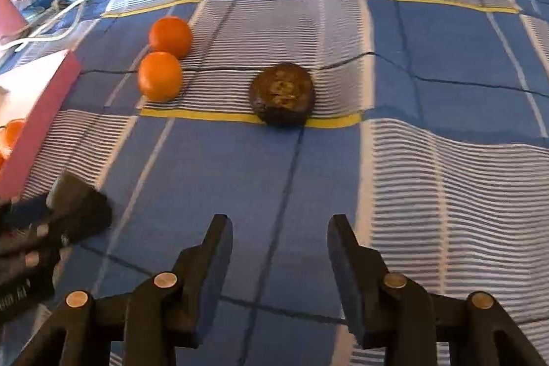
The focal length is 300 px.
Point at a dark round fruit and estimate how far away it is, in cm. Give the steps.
Position in the image: (283, 92)
Endpoints: (248, 95), (315, 95)
Span in the image = 315 - 248 = 67 px
Real span: about 4.0 cm
Distance from the camera = focal length * real span / span in the image = 300 * 4.0 / 67 = 17.9 cm
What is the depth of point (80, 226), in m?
0.14
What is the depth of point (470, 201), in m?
0.13
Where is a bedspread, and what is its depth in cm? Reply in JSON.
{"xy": [483, 191], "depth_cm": 13.4}
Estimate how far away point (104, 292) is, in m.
0.13
